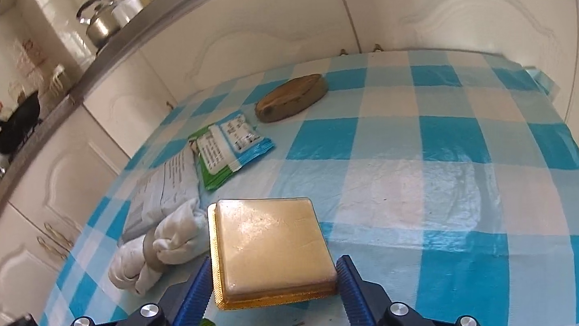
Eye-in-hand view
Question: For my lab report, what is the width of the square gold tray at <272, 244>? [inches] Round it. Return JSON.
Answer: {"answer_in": 2}

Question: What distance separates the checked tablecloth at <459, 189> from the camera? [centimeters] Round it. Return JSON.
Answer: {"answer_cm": 13}

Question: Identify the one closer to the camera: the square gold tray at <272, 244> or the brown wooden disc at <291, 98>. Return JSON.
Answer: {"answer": "square gold tray"}

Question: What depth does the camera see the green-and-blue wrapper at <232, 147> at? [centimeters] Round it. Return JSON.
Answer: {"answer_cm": 23}

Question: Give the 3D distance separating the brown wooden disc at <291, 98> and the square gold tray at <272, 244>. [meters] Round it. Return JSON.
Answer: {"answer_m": 0.18}

